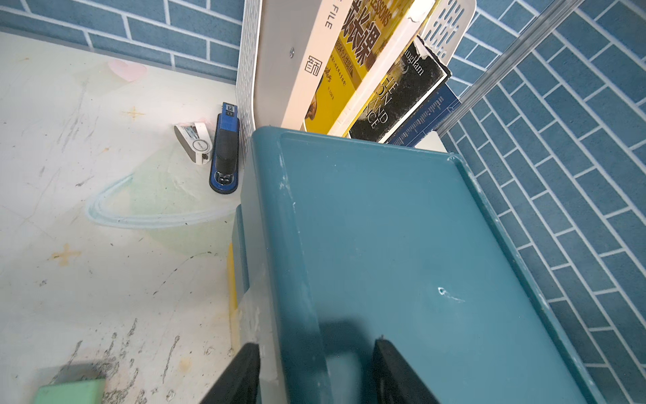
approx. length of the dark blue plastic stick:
150mm
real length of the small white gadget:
68mm
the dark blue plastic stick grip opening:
37mm
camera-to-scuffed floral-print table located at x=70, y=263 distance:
246mm
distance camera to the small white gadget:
342mm
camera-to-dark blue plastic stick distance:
332mm
